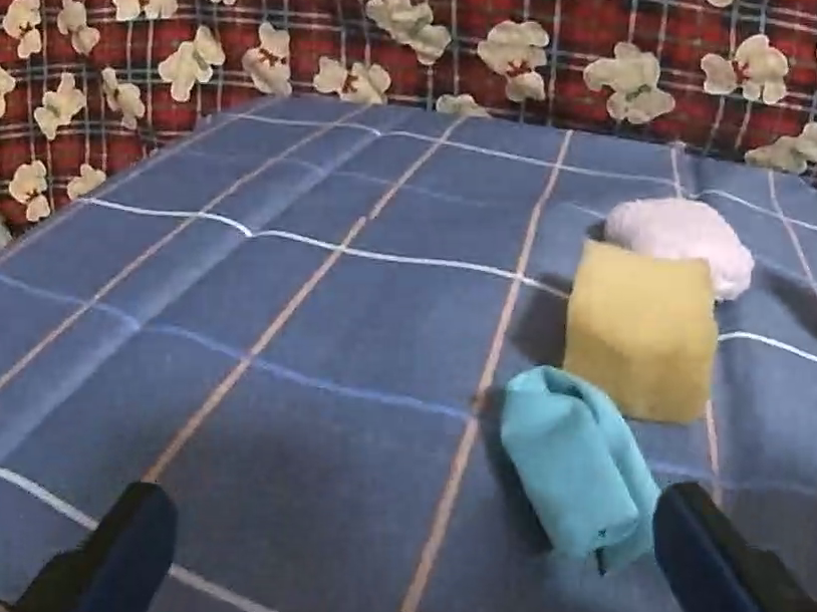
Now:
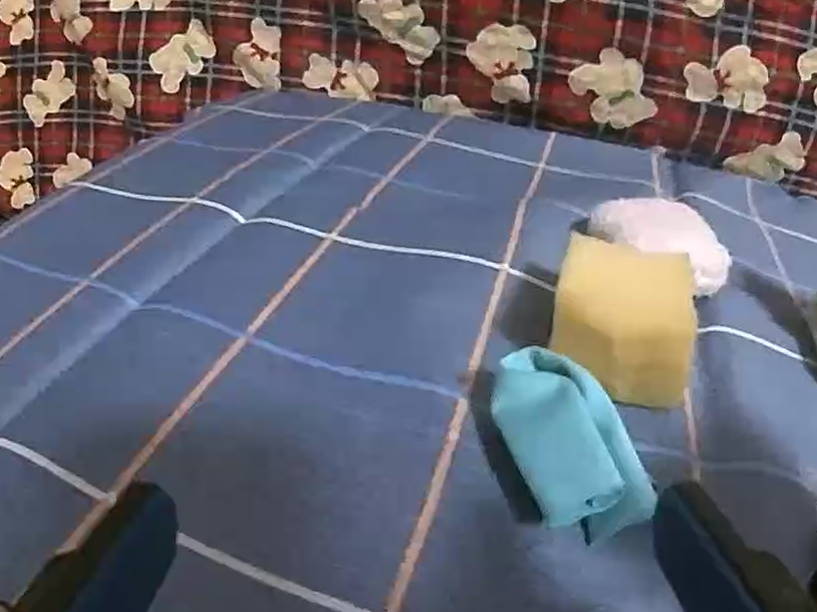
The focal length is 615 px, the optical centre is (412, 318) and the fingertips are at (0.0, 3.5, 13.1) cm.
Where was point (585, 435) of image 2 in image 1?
[599, 461]
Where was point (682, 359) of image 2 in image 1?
[702, 371]
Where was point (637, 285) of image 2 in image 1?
[653, 295]
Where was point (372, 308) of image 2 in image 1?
[380, 324]
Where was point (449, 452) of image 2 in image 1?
[456, 479]
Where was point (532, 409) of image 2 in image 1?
[543, 434]
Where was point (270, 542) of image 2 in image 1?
[269, 575]
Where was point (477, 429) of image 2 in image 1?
[486, 454]
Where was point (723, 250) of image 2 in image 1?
[745, 251]
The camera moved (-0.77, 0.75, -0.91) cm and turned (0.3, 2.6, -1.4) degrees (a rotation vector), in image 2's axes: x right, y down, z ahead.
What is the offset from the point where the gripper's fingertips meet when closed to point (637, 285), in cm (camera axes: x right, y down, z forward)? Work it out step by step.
Same point in image 1: (653, 295)
Lens distortion: small
Without the rotation = (653, 295) rotated by (-0.3, -2.6, 1.4) degrees = (622, 304)
Shift in y = 304 − 285 = 19 px
Pixels from centre = 304 − 318 = -14 px
Depth = (focal length × move down − pixels from centre × move ahead) ÷ shift = (615 × 0.75 − (-14) × (-0.91)) ÷ 19 = (461.25 − 12.74) ÷ 19 = 448.51 ÷ 19 = 23.6 cm
Right of the camera ≈ 9.1 cm
Down from the camera ≈ -1.3 cm
From the fingertips = (right, down, depth) − fingertips = (9.1, -1.3, 23.6) − (0.0, 3.5, 13.1) = (9.1, -4.8, 10.5) cm
Between the fingers? no
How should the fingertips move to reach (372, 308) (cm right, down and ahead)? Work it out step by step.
Same point in image 1: (380, 324)
Lens distortion: small
Without the rotation = (380, 324) rotated by (-0.3, -2.6, 1.4) degrees = (352, 326)
Shift in x = 352 − 372 = -20 px
Pixels from centre = 352 − 412 = -60 px
Depth = (focal length × move right − pixels from centre × move ahead) ÷ shift = (615 × (-0.77) − (-60) × (-0.91)) ÷ (-20) = (-473.55 − 54.6) ÷ (-20) = -528.15 ÷ (-20) = 26.4 cm
Right of the camera = (x − centre x) × depth ÷ focal length = (372 − 412) × 26.4 ÷ 615 = -1.7 cm
Down from the camera = (y − centre y) × depth ÷ focal length = (308 − 318) × 26.4 ÷ 615 = -0.4 cm
From the fingertips = (right, down, depth) − fingertips = (-1.7, -0.4, 26.4) − (0.0, 3.5, 13.1) = (-1.7, -3.9, 13.3) cm
Between the fingers? no
